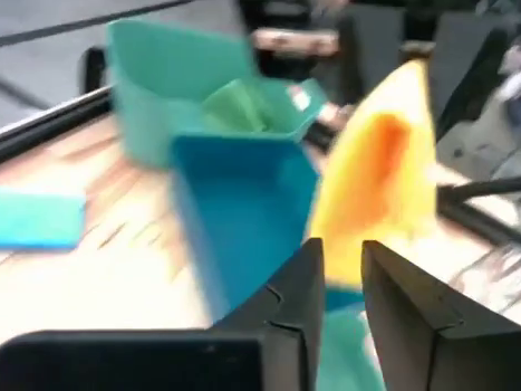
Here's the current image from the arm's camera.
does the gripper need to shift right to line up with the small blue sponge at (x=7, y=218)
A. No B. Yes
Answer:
A
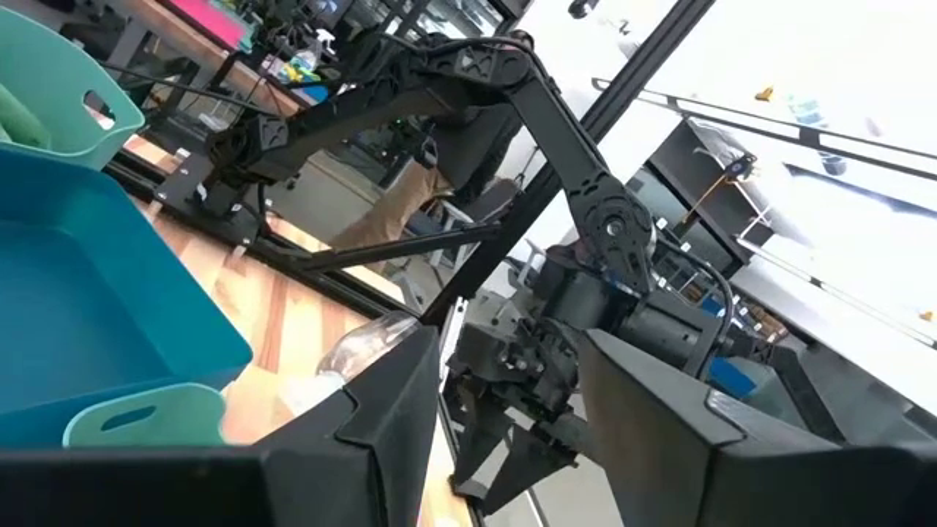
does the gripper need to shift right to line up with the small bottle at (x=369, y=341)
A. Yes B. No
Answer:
B
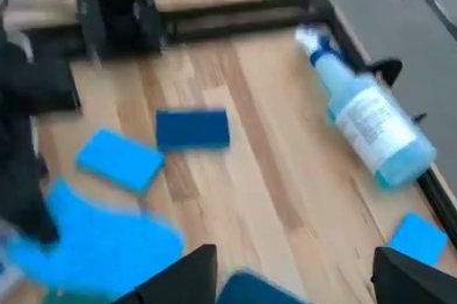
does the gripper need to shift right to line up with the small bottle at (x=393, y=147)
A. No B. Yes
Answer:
B
